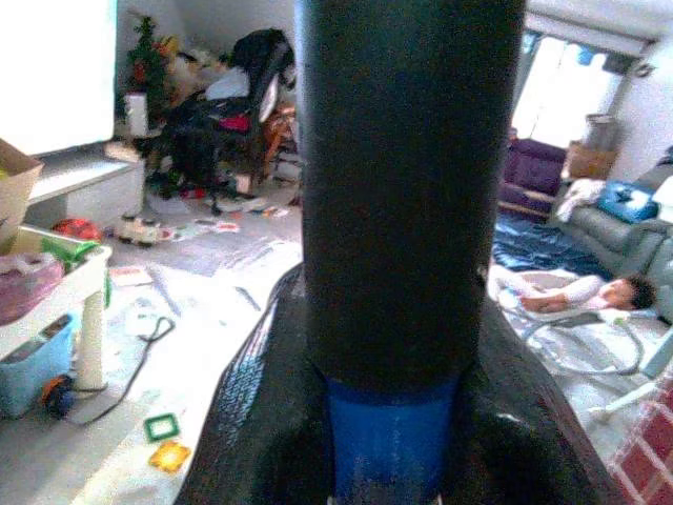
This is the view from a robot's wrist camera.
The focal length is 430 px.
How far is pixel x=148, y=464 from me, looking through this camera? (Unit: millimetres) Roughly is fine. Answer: About 976 mm
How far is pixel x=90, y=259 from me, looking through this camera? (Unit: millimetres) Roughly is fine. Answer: About 953 mm
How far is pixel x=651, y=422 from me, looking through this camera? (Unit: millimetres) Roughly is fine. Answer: About 495 mm
